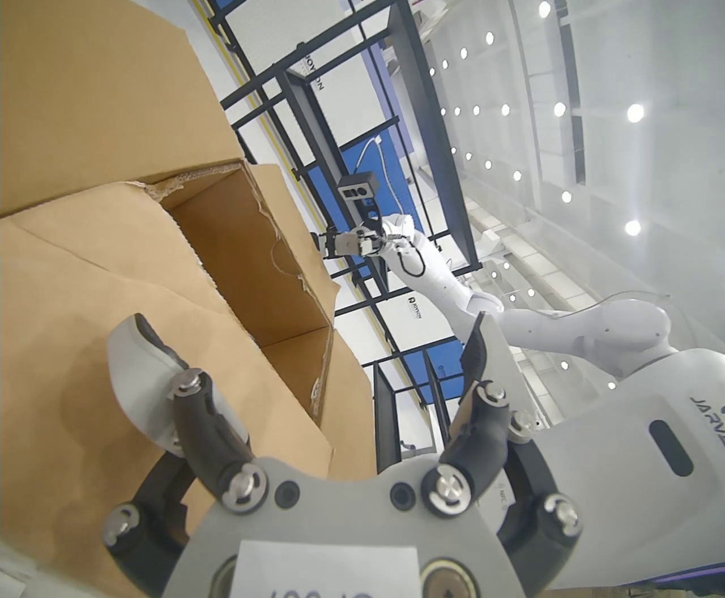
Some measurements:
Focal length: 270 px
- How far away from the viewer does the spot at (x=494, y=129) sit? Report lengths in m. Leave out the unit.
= 4.743
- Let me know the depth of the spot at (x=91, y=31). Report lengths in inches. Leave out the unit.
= 5.0
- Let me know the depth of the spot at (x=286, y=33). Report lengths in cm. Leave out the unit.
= 218.6
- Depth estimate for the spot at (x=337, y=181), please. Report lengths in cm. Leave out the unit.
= 84.8
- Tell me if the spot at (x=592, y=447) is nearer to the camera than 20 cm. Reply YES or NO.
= NO.
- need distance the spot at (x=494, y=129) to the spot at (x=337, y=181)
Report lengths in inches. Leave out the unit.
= 216.8
